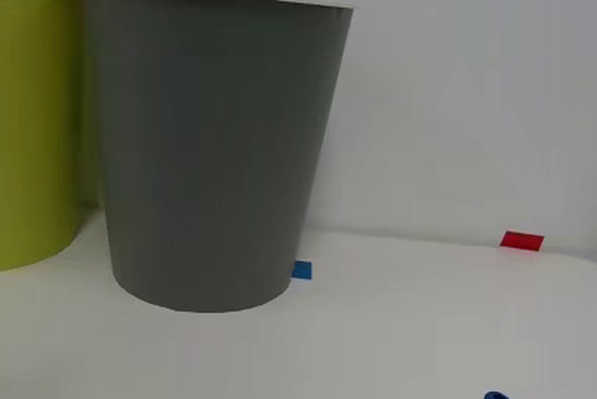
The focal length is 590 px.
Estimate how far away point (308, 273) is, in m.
0.534
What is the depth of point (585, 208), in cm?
63.5
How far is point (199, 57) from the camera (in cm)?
35.6
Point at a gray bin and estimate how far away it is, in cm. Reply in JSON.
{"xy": [211, 143], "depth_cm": 38.7}
